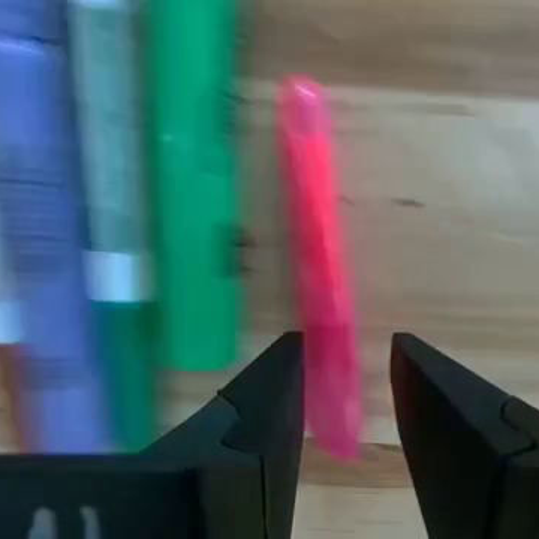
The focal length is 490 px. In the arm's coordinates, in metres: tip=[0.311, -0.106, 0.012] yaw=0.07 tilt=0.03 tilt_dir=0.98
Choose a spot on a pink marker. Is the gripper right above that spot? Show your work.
Pink marker: pixel (325, 298)
Spot straight below the gripper: (350, 337)
Gap right in the picture ≈ -0.006 m
Gap up in the picture ≈ 0.009 m
Picture right, in the arm's axes = (cos(yaw), sin(yaw)) = (cos(0.07), sin(0.07)) = (0.998, 0.070)
Picture up, in the arm's axes = (-sin(yaw), cos(yaw)) = (-0.070, 0.998)
Move = gap right × picture right + gap up × picture up = -0.006 × (0.998, 0.070) + 0.009 × (-0.070, 0.998) = (-0.007, 0.009) m
Goal = tip + move = (0.311, -0.106) + (-0.007, 0.009) = (0.304, -0.097) m
Distance to move = √((-0.007)² + 0.009²) = 0.011 m
Lined up (within 0.02 m)? 0.011 < 0.02, so yes
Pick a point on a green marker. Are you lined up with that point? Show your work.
Green marker: pixel (116, 246)
Spot straight below the gripper: (350, 337)
Gap right in the picture ≈ -0.056 m
Gap up in the picture ≈ 0.023 m
Picture right, in the arm's axes = (cos(yaw), sin(yaw)) = (cos(0.07), sin(0.07)) = (0.998, 0.070)
Picture up, in the arm's axes = (-sin(yaw), cos(yaw)) = (-0.070, 0.998)
Move = gap right × picture right + gap up × picture up = -0.056 × (0.998, 0.070) + 0.023 × (-0.070, 0.998) = (-0.057, 0.019) m
Goal = tip + move = (0.311, -0.106) + (-0.057, 0.019) = (0.254, -0.087) m
Distance to move = √((-0.057)² + 0.019²) = 0.060 m
Lined up (within 0.02 m)? 0.060 ≥ 0.02, so no
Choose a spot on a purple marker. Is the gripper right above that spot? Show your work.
Purple marker: pixel (18, 57)
Spot straight below the gripper: (350, 337)
Gap right in the picture ≈ -0.073 m
Gap up in the picture ≈ 0.064 m
Picture right, in the arm's axes = (cos(yaw), sin(yaw)) = (cos(0.07), sin(0.07)) = (0.998, 0.070)
Picture up, in the arm's axes = (-sin(yaw), cos(yaw)) = (-0.070, 0.998)
Move = gap right × picture right + gap up × picture up = -0.073 × (0.998, 0.070) + 0.064 × (-0.070, 0.998) = (-0.077, 0.059) m
Goal = tip + move = (0.311, -0.106) + (-0.077, 0.059) = (0.234, -0.047) m
Distance to move = √((-0.077)² + 0.059²) = 0.097 m
Lined up (within 0.02 m)? 0.097 ≥ 0.02, so no
